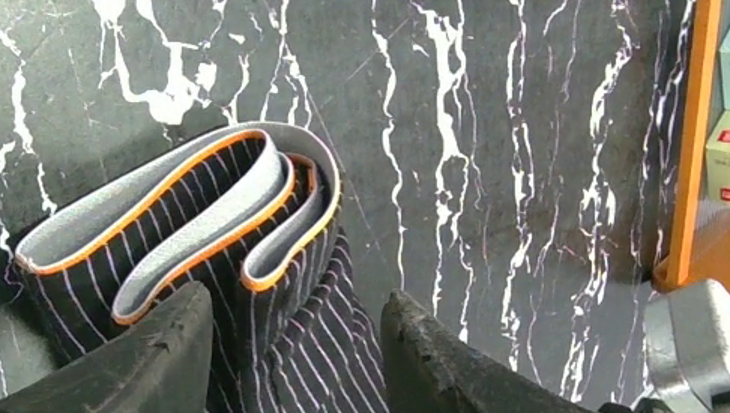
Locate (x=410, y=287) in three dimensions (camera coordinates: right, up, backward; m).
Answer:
(0.019, -0.035, -0.280)

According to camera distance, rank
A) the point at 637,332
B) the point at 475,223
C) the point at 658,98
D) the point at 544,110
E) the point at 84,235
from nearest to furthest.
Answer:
the point at 84,235
the point at 475,223
the point at 544,110
the point at 658,98
the point at 637,332

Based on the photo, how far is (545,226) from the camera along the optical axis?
368mm

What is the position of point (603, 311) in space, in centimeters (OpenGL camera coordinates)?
(16.2, -7.3, -46.1)

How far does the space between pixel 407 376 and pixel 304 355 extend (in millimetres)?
96

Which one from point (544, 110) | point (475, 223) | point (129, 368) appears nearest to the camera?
point (129, 368)

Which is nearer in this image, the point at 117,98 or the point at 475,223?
the point at 117,98

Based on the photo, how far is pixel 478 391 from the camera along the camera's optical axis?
0.09 m

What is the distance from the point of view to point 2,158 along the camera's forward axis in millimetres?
144

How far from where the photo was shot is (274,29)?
20.0 centimetres

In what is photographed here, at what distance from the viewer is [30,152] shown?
149 millimetres

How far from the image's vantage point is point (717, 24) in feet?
1.48

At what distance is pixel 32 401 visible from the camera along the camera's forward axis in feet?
0.25

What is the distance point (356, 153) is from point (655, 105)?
304mm

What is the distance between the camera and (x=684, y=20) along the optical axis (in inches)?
18.67

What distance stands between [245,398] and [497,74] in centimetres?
19.3

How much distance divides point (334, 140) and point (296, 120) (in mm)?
20

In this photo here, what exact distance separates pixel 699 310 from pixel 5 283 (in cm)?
19.7

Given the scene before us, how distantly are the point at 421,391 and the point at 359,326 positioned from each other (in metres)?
0.14

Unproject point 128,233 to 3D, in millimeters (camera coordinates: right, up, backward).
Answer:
(-58, -7, -154)

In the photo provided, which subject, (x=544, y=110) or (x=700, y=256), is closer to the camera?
(x=544, y=110)

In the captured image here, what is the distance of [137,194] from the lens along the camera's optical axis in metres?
0.16

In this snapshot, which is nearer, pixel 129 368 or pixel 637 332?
pixel 129 368
